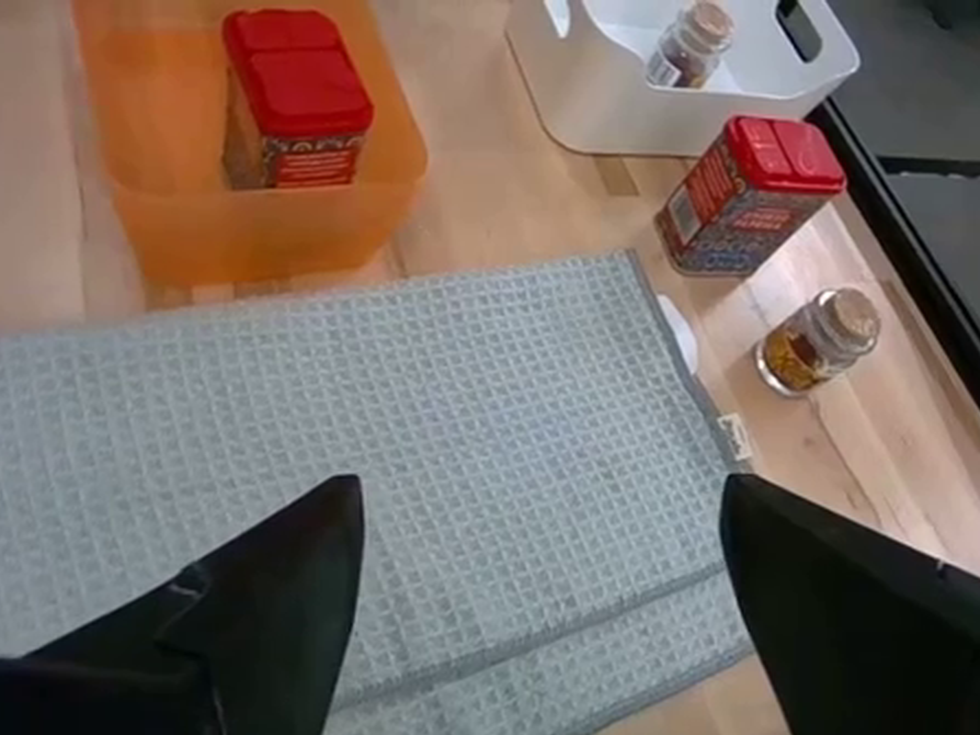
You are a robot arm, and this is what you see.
[request] What is the fingertip distance to the grey cloth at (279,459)?
A) 8 inches B) 4 inches
[reply] A
[request] how far is the orange tray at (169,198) in front of gripper along the direction its pointing
A) 7 inches B) 11 inches
[reply] A
[request] What direction, left or right, puts the gripper in line with the orange tray?
A) right B) left
[reply] B
[request] What vertical offset, in the gripper frame, lies between the orange tray and the gripper's approach axis?
A) 1 inch down B) 1 inch up
[reply] B
